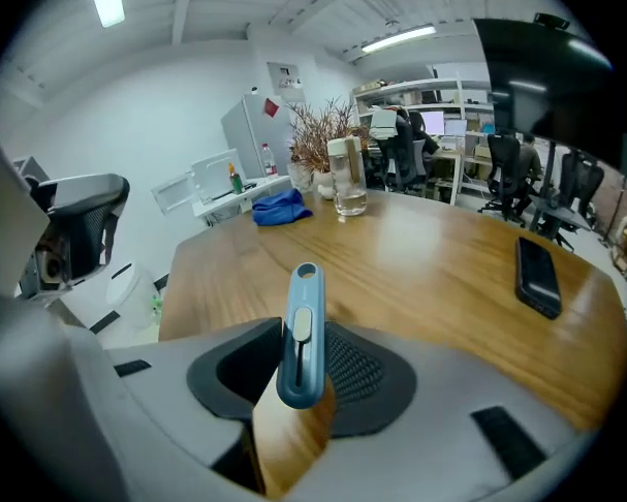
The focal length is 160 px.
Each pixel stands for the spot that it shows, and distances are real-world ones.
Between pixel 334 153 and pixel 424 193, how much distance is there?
222.0cm

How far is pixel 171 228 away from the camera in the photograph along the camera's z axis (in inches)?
54.14

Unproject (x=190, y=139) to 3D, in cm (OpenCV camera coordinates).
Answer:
(-126.8, -114.6, 113.1)

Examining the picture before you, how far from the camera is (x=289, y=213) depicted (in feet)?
1.245

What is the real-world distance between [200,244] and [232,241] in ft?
0.420

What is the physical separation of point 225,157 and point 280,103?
96.4 centimetres

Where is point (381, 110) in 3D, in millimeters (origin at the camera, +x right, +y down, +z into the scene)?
(685, -1366, 1139)

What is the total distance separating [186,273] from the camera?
0.279 m

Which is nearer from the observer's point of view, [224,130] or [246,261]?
[246,261]

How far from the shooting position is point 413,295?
0.158 m

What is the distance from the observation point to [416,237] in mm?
239

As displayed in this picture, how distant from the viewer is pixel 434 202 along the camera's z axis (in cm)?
32.6

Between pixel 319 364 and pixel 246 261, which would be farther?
pixel 246 261

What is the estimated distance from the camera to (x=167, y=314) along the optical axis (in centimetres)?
18.9

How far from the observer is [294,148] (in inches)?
15.70

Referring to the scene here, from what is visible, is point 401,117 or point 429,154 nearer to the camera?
point 401,117

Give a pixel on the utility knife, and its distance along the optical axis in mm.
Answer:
(299, 339), 102 mm

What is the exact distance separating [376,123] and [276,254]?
1746mm
